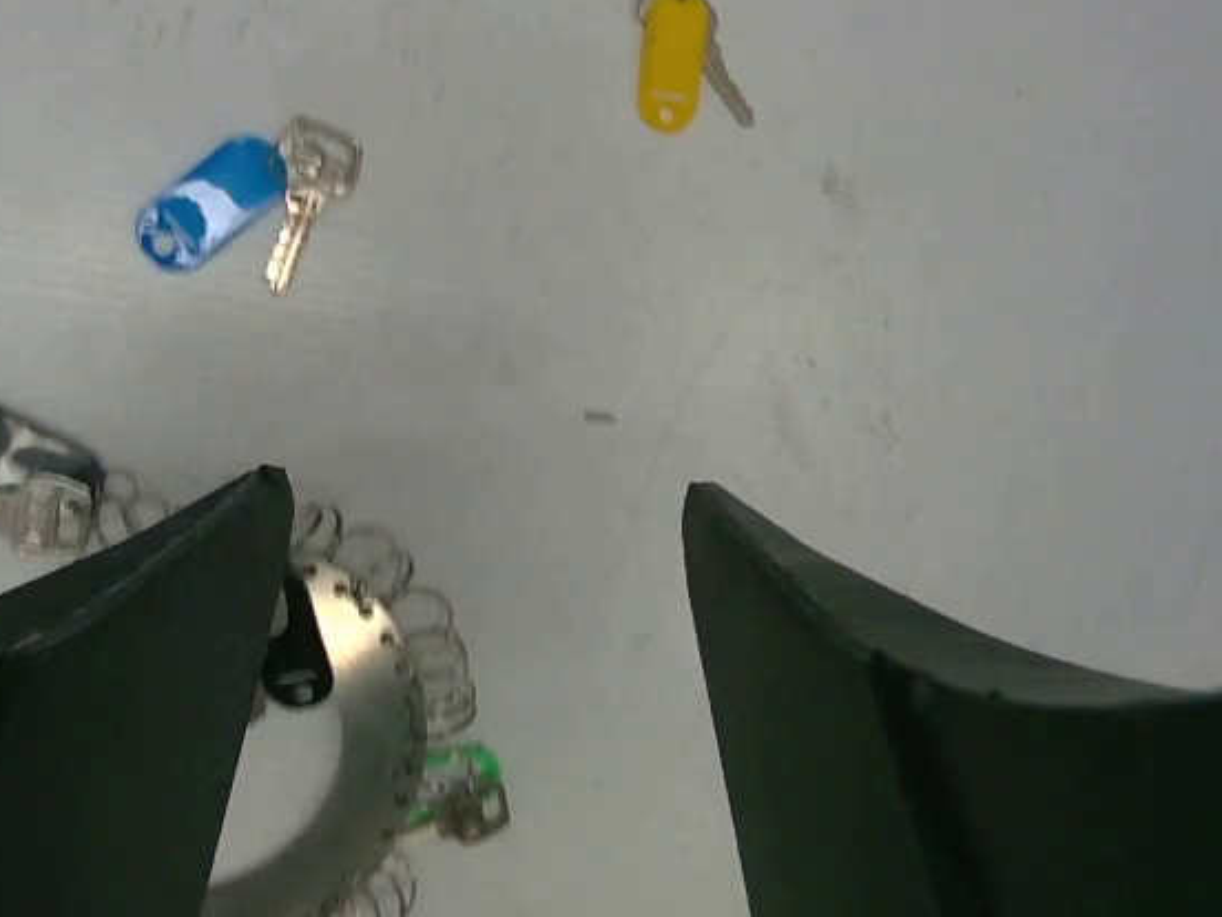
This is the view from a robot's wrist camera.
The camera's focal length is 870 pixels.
| longest extent of the blue key located at (237, 184) | 4.9 cm |
| camera range to the yellow key located at (676, 14) | 29.6 cm |
| the blue key located at (237, 184) - width | 2.2 cm |
| 3D dist the yellow key located at (676, 14) to the blue key located at (237, 184) | 15.8 cm |
| measured depth of the blue key located at (237, 184) | 25.7 cm |
